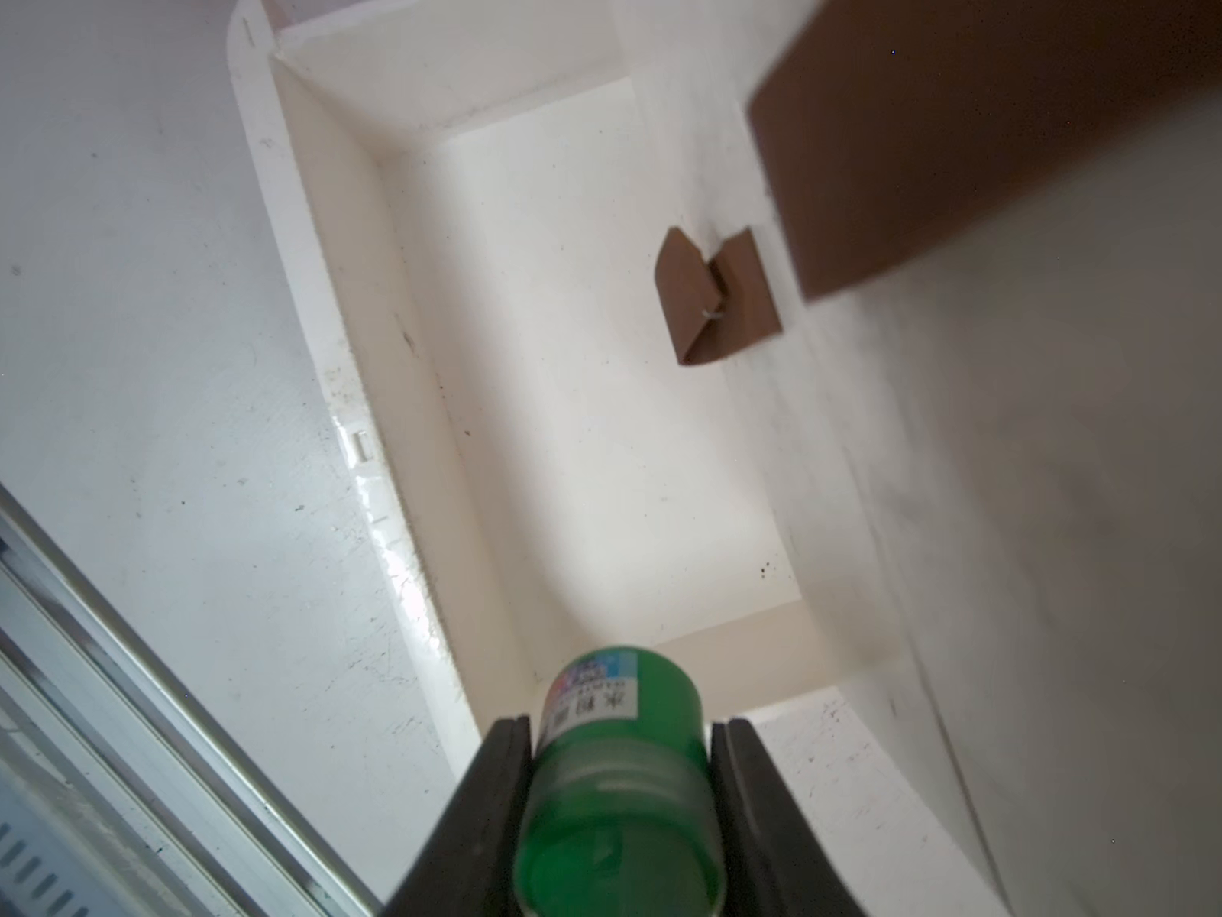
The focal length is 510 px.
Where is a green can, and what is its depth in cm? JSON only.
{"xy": [622, 835], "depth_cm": 6.7}
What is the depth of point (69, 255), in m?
0.24
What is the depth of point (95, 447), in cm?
24.5
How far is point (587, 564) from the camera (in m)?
0.25
